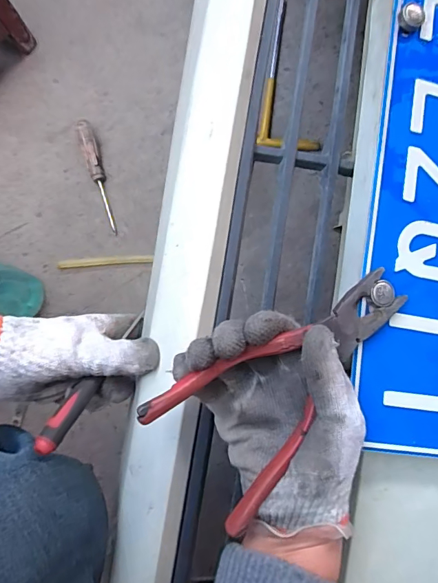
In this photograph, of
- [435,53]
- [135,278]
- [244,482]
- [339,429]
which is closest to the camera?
[339,429]

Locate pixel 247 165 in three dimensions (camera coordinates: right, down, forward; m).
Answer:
(0.025, -0.106, 0.351)

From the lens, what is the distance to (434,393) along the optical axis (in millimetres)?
307

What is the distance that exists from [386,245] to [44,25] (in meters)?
0.84

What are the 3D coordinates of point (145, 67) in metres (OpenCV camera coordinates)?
(-0.137, -0.426, 0.800)

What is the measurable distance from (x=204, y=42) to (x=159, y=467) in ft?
1.16

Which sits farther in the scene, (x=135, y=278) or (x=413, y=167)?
(x=135, y=278)

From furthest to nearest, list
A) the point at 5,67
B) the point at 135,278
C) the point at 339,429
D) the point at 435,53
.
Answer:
the point at 5,67 > the point at 135,278 > the point at 435,53 > the point at 339,429

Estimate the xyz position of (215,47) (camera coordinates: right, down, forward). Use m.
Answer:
(-0.002, -0.211, 0.360)

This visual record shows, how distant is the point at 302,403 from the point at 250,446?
4.6 centimetres

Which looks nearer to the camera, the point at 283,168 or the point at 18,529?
the point at 18,529

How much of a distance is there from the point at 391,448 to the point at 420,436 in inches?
1.00

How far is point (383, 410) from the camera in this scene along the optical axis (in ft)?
0.98

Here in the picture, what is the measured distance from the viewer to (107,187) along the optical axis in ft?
2.42

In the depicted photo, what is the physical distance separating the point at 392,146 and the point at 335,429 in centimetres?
21.6

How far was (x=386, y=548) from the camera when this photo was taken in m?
0.32

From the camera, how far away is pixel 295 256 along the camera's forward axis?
667 millimetres

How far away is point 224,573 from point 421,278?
0.24 metres

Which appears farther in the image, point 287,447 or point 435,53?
point 435,53

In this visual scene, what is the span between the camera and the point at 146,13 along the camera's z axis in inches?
32.86

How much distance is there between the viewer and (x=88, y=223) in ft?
2.39

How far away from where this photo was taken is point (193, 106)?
35.3 cm

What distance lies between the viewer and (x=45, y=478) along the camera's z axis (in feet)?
0.98
